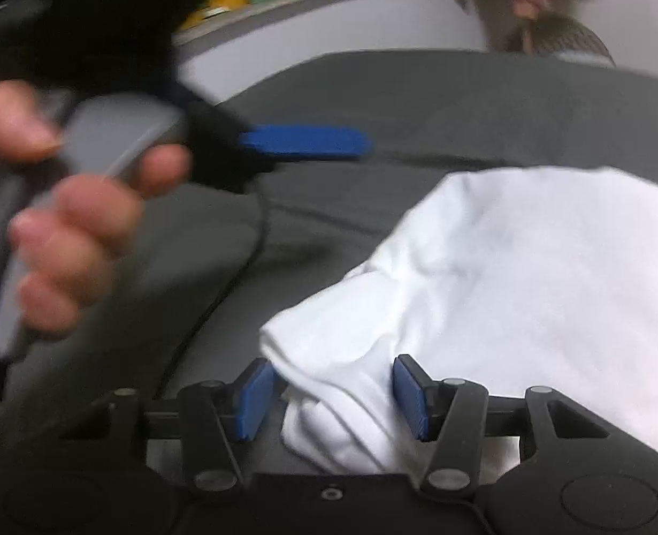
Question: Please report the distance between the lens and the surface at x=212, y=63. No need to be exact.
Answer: 62 cm.

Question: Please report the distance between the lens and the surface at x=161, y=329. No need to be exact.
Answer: 26 cm.

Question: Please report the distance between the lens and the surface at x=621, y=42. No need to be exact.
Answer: 108 cm.

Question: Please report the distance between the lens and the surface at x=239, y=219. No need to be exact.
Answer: 34 cm.

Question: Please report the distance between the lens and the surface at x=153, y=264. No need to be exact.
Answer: 32 cm.

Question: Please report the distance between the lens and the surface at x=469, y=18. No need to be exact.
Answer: 126 cm.

